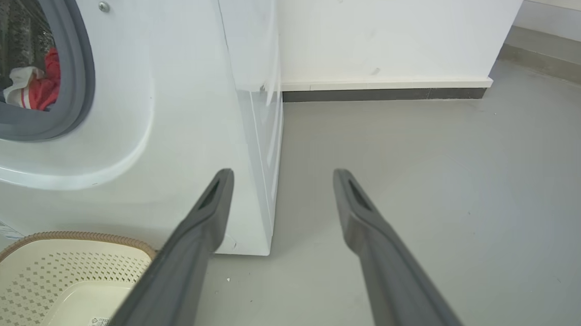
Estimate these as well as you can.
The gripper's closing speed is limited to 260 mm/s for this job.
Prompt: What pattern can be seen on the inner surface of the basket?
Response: The inner surface of the basket is covered with rows of small holes.

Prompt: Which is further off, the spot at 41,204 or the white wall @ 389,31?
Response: The white wall @ 389,31

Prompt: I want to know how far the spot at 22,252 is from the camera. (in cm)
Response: Approx. 39.6 cm

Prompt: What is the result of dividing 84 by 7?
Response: The result of dividing 84 by 7 is 12.

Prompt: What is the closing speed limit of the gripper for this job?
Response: The gripper's closing speed limit is 260 mm/s.

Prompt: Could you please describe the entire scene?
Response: A white front-loading laundry machine with red and white fabric behind its round door stands on the left, and a cream basket with a brown rim sits in front of it. Two dark gripper fingers extend from the bottom of the view over a smooth grey floor. A white wall with a dark strip along its base is in the background.

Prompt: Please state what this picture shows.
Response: The picture shows two gripper fingers above a grey floor, with a white front-loading laundry machine and a cream basket on the left.

